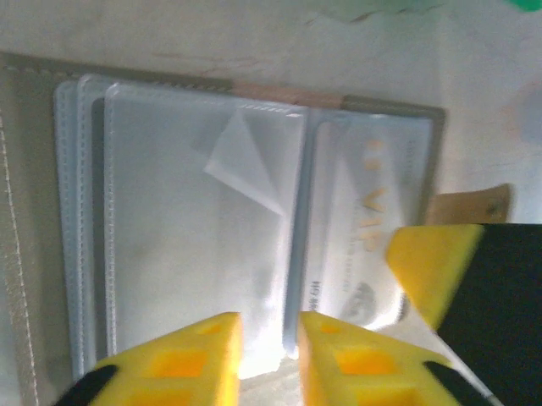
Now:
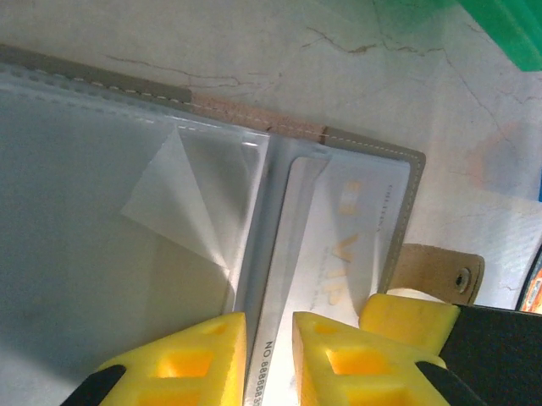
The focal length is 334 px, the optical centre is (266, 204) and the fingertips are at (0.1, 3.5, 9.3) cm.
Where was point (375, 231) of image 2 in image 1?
[402, 182]
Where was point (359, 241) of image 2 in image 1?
[387, 192]
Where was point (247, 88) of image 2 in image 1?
[262, 65]
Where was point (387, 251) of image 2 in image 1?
[418, 200]
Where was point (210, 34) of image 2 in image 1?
[227, 25]
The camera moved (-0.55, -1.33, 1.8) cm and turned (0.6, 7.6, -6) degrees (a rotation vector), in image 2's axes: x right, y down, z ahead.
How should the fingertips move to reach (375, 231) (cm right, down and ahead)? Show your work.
Same point in image 1: (402, 182)
Lens distortion: small
Corrected for the turn = (402, 182) rotated by (-0.6, -7.6, 6) degrees = (354, 198)
Disparity in y = 198 - 231 = -33 px
Pixels from centre = 198 - 204 = -6 px
Depth = (focal length * move down - pixels from centre * move ahead) / disparity = (334 * (-1.33) - (-6) * 1.8) / (-33) = (-444.22 - (-10.8)) / (-33) = -433.42 / (-33) = 13.1 cm
Right of the camera = (x - centre x) * depth / focal length = (375 - 266) * 13.1 / 334 = 4.3 cm
Down from the camera = (y - centre y) * depth / focal length = (231 - 204) * 13.1 / 334 = 1.1 cm
From the fingertips = (right, down, depth) - fingertips = (4.3, 1.1, 13.1) - (0.1, 3.5, 9.3) = (4.2, -2.4, 3.8) cm
Would closing now pinch that exact spot? no
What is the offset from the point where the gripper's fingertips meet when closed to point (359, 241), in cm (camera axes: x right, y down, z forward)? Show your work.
Same point in image 1: (387, 192)
Lens distortion: small
Corrected for the turn = (387, 192) rotated by (-0.6, -7.6, 6) degrees = (339, 206)
Disparity in y = 206 - 241 = -35 px
Pixels from centre = 206 - 204 = 2 px
Depth = (focal length * move down - pixels from centre * move ahead) / disparity = (334 * (-1.33) - 2 * 1.8) / (-35) = (-444.22 - 3.6) / (-35) = -447.82 / (-35) = 12.8 cm
Right of the camera = (x - centre x) * depth / focal length = (359 - 266) * 12.8 / 334 = 3.6 cm
Down from the camera = (y - centre y) * depth / focal length = (241 - 204) * 12.8 / 334 = 1.4 cm
From the fingertips = (right, down, depth) - fingertips = (3.6, 1.4, 12.8) - (0.1, 3.5, 9.3) = (3.5, -2.1, 3.5) cm
Would closing now pinch that exact spot? no
